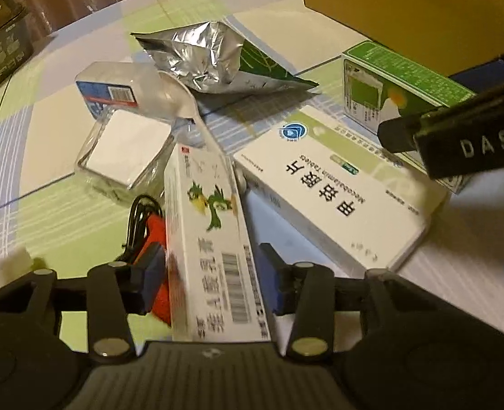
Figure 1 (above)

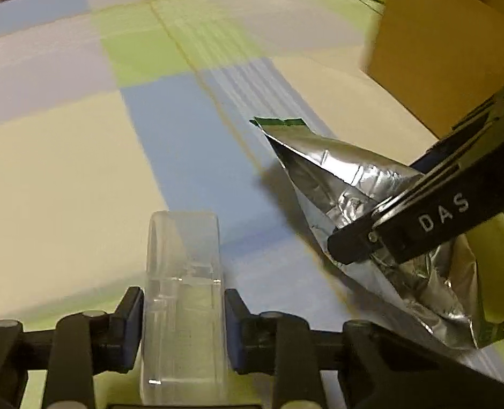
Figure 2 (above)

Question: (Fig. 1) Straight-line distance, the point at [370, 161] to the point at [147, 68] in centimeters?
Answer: Just about 18.4 centimeters.

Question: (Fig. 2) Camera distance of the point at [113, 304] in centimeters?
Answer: It's about 19.8 centimeters away.

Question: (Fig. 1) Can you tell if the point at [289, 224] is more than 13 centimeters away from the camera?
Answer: Yes.

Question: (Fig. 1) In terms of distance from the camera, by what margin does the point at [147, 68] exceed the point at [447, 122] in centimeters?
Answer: It's 13.7 centimeters deeper.

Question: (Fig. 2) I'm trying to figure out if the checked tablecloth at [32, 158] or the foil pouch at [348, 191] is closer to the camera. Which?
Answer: The foil pouch is the nearer one.

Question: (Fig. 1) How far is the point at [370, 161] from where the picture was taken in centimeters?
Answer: About 19.2 centimeters from the camera.

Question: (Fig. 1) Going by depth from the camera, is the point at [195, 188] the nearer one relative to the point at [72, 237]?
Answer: Yes.

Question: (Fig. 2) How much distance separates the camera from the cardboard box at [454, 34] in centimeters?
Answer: Roughly 26.6 centimeters.

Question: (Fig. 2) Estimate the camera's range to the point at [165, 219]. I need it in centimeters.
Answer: 14.2 centimeters, roughly.

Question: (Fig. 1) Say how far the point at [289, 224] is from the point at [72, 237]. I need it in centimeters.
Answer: roughly 15.4 centimeters

